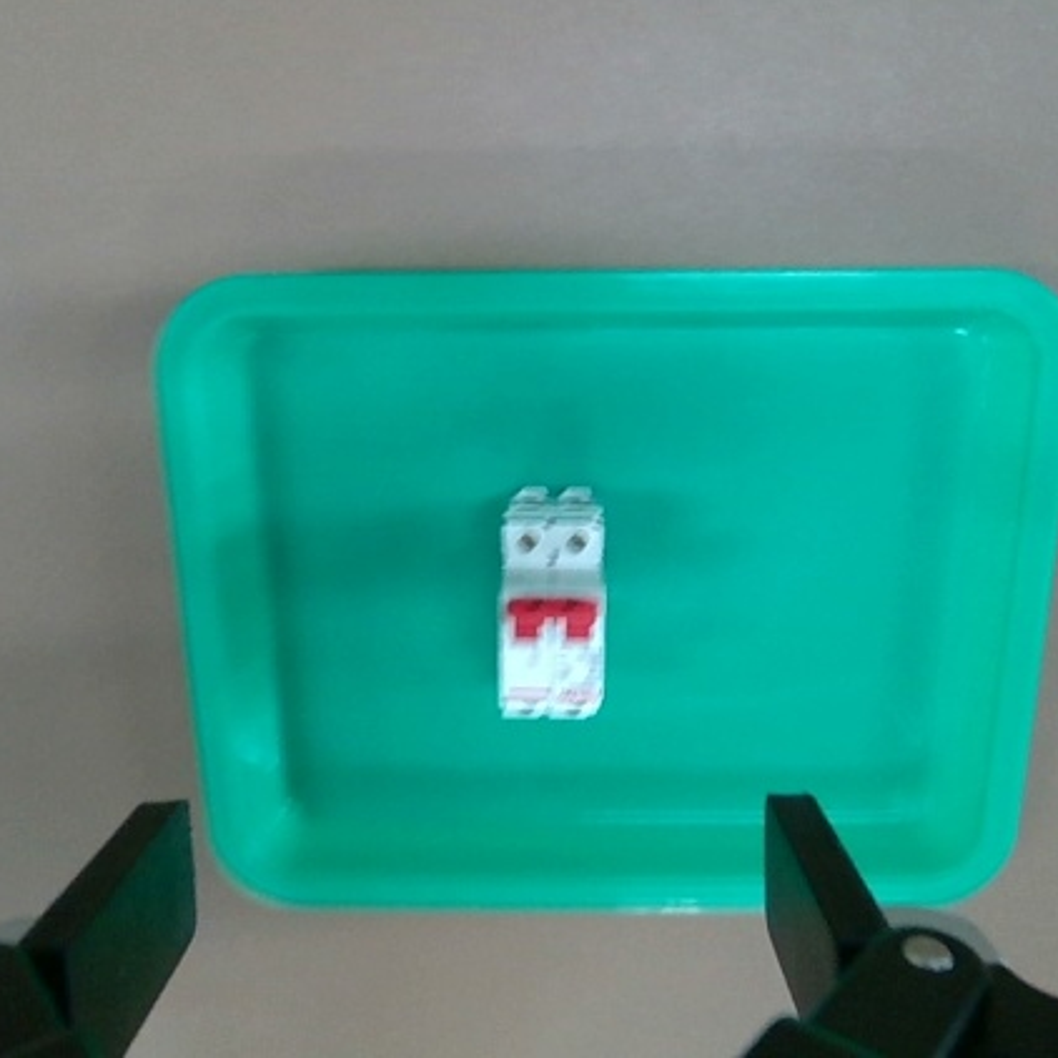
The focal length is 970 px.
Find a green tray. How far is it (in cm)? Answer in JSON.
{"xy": [818, 455], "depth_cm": 38.2}
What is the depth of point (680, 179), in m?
0.355
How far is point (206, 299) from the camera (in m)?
0.344
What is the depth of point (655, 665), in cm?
40.7
